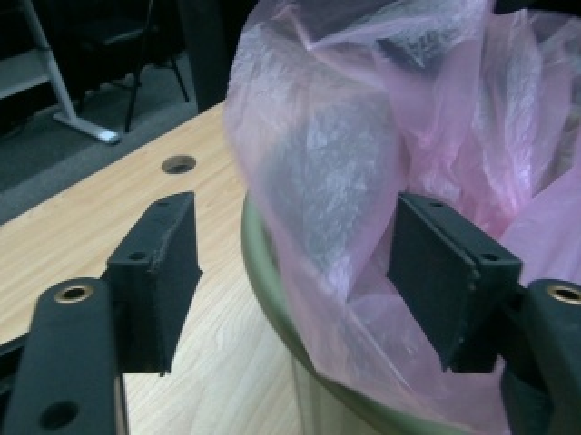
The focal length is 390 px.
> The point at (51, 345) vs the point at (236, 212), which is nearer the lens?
point at (51, 345)
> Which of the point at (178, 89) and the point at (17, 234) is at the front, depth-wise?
point at (17, 234)
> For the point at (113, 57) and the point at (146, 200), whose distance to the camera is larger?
point at (113, 57)
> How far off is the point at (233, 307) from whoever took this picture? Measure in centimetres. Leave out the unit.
36.4
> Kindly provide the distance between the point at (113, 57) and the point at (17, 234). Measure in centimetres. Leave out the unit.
199.9
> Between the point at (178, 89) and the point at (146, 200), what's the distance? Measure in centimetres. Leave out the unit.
191.0
